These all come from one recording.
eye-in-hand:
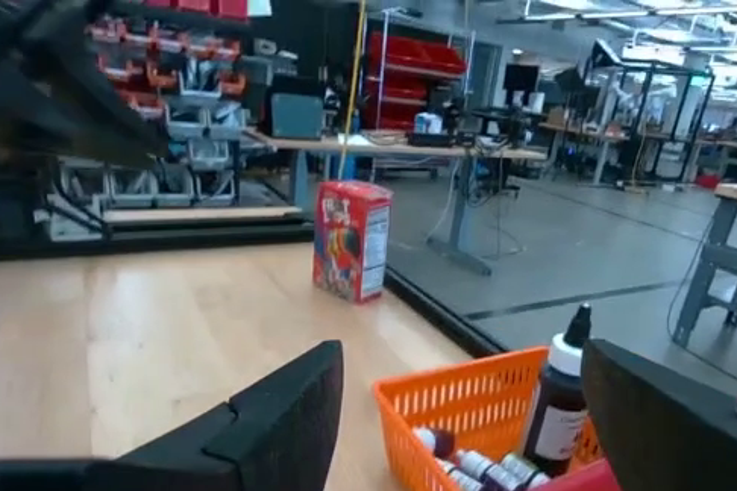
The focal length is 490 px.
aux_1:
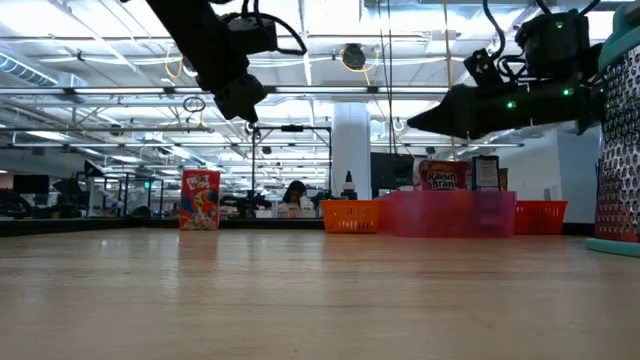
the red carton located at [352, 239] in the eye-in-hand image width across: 8.3 centimetres.
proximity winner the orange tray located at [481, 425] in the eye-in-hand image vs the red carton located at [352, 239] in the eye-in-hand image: The orange tray.
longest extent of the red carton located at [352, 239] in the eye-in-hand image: 12.5 centimetres.
